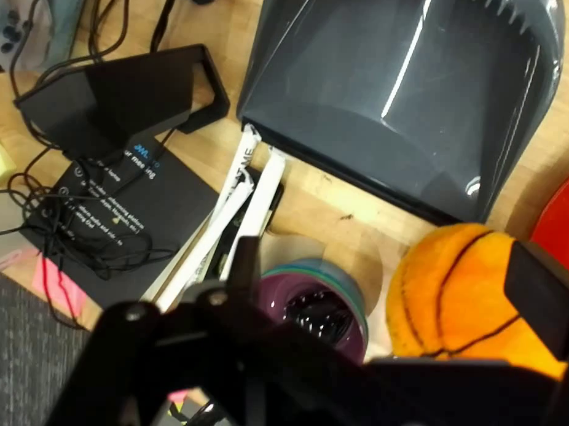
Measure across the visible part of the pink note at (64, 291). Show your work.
Real size ≈ 7.8 cm
Edge pixels: (35, 268), (81, 306)
Size in pixels = √((81 - 35)² + (306 - 268)²) = 60 px
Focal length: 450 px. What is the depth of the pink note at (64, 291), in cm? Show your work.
Distance = focal length · real size / size in pixels = 450 · 7.8 / 60 = 58.5 cm
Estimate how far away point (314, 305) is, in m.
0.406
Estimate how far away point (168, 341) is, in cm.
10.7
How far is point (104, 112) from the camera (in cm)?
28.7
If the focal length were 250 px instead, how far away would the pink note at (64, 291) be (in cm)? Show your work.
Distance = focal length · real size / size in pixels = 250 · 7.8 / 60 = 32.5 cm
